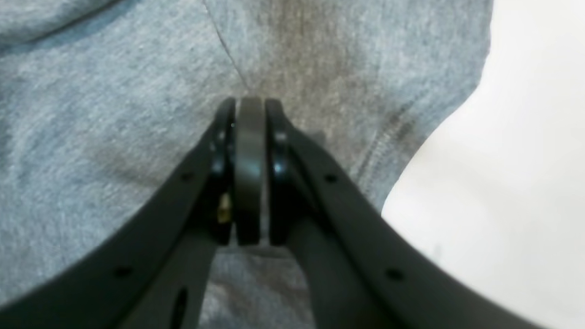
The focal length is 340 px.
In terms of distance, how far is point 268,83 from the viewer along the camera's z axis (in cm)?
16.2

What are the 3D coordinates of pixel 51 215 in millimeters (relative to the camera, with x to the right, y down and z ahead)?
(-143, 30, 187)

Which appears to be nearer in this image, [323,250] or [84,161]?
[323,250]

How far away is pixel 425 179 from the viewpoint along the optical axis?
193mm

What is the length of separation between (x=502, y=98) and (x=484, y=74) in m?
0.02

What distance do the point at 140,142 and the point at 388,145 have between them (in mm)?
131

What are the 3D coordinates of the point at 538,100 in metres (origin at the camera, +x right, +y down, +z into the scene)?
(0.123, -0.033, 0.181)

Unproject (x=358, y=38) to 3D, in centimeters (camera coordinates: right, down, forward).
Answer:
(3.0, -5.9, 16.0)

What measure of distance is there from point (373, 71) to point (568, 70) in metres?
0.10

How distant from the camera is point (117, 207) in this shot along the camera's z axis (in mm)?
188

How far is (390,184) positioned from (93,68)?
166 millimetres

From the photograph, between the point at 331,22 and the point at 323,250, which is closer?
the point at 323,250

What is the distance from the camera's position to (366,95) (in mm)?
169

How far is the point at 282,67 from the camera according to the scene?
160 millimetres

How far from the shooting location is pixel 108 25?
153 mm

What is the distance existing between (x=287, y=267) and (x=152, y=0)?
0.16 meters

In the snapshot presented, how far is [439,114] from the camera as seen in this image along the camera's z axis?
0.18 metres

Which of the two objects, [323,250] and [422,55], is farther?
[422,55]

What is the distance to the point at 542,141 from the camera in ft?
0.62

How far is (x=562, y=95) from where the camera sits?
0.595 feet

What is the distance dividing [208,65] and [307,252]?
11.0cm
